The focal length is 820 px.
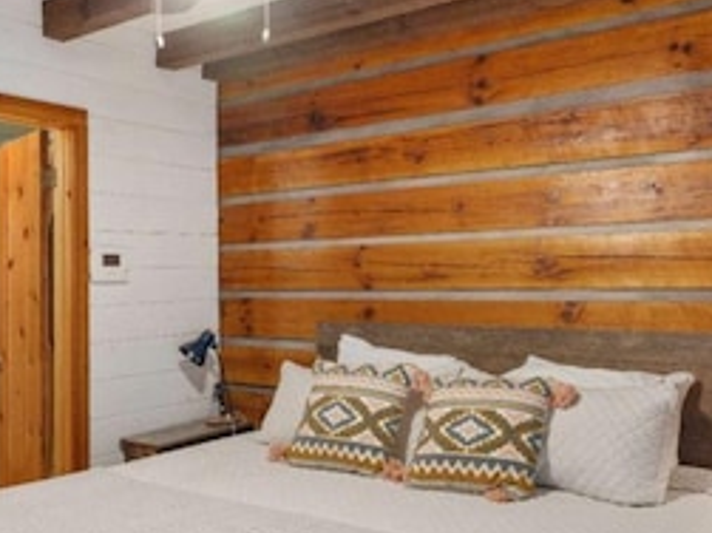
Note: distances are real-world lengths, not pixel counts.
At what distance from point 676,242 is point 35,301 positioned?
284 cm

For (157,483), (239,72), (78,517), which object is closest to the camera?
(78,517)

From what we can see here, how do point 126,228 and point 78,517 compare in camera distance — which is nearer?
point 78,517

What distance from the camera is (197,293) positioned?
4.19 m

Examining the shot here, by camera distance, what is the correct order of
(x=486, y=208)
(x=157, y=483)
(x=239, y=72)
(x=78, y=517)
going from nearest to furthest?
(x=78, y=517)
(x=157, y=483)
(x=486, y=208)
(x=239, y=72)

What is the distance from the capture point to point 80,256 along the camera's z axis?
11.9ft

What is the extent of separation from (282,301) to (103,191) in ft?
3.25

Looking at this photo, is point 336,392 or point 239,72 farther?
point 239,72

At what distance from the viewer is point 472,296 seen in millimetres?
3422

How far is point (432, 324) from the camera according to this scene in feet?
11.5

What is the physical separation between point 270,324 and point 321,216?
0.62m

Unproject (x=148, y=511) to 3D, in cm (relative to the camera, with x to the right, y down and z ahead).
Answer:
(-58, 68, 226)

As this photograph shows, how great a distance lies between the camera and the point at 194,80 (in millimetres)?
4176

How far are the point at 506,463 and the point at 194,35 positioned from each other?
238 centimetres

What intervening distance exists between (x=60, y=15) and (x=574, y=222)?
7.25 feet

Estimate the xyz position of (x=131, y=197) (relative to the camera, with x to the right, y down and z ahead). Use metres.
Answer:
(-1.05, -0.32, 3.84)

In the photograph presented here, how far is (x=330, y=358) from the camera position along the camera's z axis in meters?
3.75

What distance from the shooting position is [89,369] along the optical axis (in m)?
3.65

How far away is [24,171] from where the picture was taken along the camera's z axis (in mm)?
4008

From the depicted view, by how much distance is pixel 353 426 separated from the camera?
2.82 meters

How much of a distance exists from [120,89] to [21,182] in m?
0.73

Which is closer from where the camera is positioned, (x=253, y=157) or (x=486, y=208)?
(x=486, y=208)

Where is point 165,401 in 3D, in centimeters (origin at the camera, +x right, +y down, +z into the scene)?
(-94, 67, 400)
